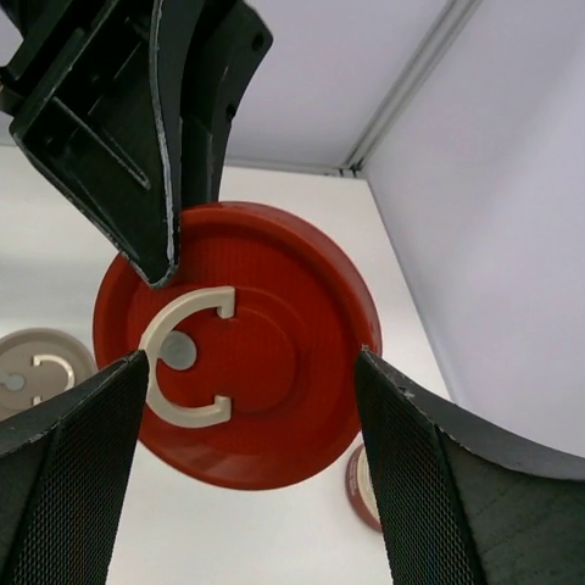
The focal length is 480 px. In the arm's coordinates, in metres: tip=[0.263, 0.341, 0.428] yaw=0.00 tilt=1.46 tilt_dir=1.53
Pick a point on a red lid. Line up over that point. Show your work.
Red lid: pixel (279, 358)
Spot straight below the gripper: (204, 410)
Gap right in the picture ~ 0.020 m
Gap up in the picture ~ 0.014 m
Picture right, in the arm's axes = (cos(yaw), sin(yaw)) = (cos(0.00), sin(0.00)) = (1.000, 0.000)
Picture up, in the arm's axes = (-sin(yaw), cos(yaw)) = (0.000, 1.000)
Move = gap right * picture right + gap up * picture up = 0.020 * (1.000, 0.000) + 0.014 * (0.000, 1.000) = (0.020, 0.014) m
New position = tip + move = (0.263, 0.341) + (0.020, 0.014) = (0.283, 0.355) m
Length of the move = sqrt(0.020**2 + 0.014**2) = 0.024 m
Already lined up (within 0.02 m)? 0.024 >= 0.02, so no
